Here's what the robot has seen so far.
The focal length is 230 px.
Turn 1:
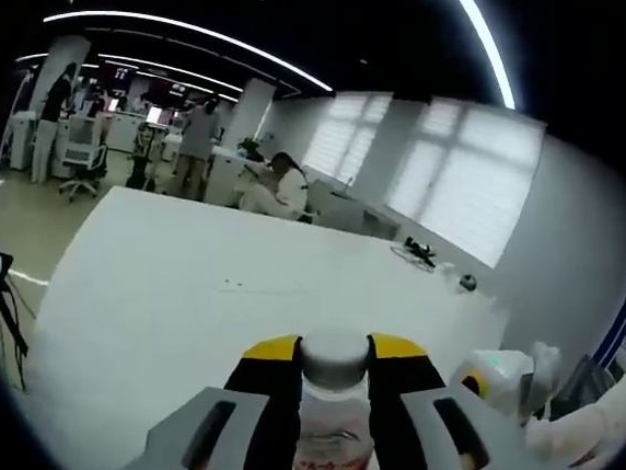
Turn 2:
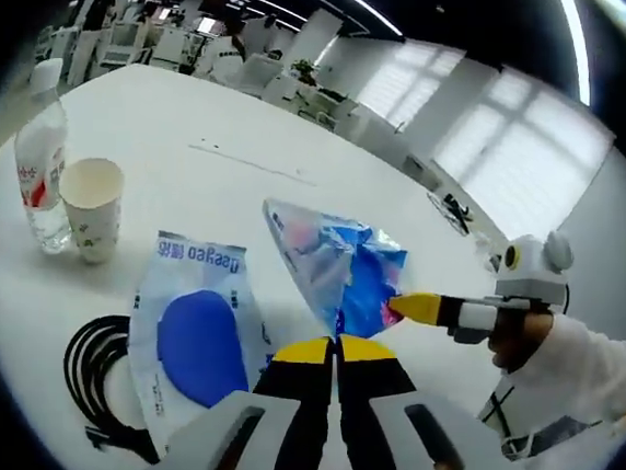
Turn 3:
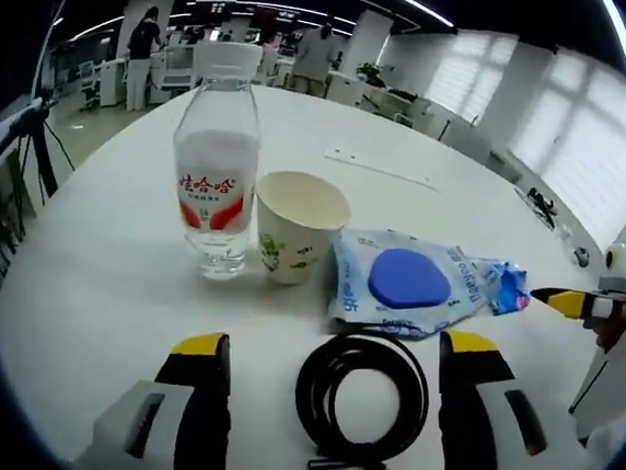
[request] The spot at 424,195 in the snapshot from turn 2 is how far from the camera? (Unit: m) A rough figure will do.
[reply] Approximately 1.2m
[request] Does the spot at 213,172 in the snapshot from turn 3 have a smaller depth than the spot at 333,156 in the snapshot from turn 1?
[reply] Yes
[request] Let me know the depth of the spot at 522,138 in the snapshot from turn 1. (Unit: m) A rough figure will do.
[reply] Approximately 1.6m
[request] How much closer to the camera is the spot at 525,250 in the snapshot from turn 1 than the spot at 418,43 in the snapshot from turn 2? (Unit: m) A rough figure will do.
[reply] 1.4m
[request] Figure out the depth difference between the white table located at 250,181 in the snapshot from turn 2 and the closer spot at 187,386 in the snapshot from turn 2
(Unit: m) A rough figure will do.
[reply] Approximately 0.3m
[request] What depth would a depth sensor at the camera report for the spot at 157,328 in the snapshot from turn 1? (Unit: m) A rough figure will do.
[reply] Approximately 0.3m
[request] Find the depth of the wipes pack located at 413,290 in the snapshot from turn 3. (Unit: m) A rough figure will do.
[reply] Approximately 0.2m
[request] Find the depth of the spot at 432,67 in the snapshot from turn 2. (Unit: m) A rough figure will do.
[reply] Approximately 2.7m
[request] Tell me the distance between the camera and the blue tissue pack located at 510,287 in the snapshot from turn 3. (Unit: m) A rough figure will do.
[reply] Approximately 0.3m
